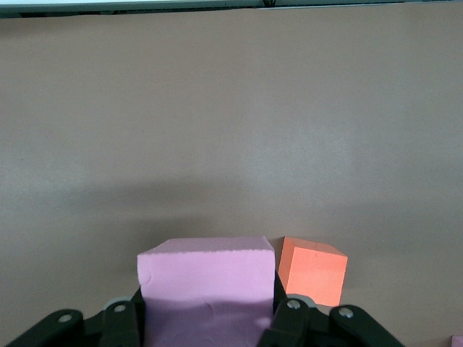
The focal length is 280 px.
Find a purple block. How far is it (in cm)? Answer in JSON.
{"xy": [207, 287], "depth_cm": 12.3}
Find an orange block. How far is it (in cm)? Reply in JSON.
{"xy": [312, 267], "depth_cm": 31.2}
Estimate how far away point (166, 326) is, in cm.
12.4
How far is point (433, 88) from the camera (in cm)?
37.5
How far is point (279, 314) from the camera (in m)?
0.107
